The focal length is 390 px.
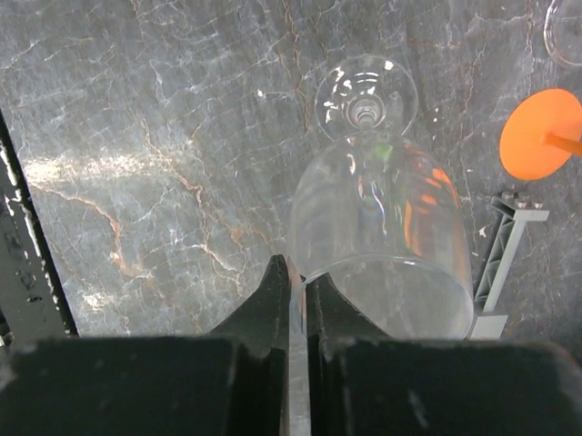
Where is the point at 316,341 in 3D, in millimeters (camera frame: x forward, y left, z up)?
(72, -5, -23)

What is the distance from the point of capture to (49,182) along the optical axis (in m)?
0.268

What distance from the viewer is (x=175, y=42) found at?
0.802 feet

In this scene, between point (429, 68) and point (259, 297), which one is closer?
point (259, 297)

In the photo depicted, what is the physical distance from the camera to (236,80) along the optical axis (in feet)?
0.850

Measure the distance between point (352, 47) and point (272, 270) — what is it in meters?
0.194

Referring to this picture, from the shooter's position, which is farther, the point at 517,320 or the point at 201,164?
the point at 517,320

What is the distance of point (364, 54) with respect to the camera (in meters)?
0.264

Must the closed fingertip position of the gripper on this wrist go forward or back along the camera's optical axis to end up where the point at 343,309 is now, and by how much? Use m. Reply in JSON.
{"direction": "back", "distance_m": 0.057}

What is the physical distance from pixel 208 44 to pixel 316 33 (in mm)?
70

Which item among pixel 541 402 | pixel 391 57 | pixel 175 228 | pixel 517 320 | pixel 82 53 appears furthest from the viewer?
pixel 517 320

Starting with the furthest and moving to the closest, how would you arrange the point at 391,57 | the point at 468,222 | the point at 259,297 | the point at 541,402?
the point at 468,222 > the point at 391,57 > the point at 259,297 > the point at 541,402

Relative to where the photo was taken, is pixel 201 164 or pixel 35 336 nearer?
pixel 201 164

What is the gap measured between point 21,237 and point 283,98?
0.680 feet

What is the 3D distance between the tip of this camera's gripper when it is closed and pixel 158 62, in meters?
0.174

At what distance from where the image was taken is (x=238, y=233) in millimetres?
307

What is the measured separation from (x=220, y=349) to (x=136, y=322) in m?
0.325

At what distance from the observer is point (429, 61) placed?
0.895 ft

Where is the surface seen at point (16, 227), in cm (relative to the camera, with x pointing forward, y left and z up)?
(27.6, 18.9, -0.7)

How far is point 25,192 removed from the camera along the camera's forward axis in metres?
0.270

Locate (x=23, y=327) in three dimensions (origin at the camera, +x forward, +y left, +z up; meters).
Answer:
(0.310, 0.207, -0.085)

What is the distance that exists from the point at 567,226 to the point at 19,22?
45.0 cm

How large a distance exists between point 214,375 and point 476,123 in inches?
12.50

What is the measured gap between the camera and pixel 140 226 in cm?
29.2

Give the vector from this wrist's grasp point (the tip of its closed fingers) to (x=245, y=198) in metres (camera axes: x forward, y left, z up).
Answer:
(0.146, 0.037, 0.032)

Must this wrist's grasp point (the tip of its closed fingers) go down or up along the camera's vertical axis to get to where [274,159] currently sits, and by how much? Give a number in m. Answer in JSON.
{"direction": "up", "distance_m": 0.060}

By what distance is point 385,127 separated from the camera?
0.288 metres
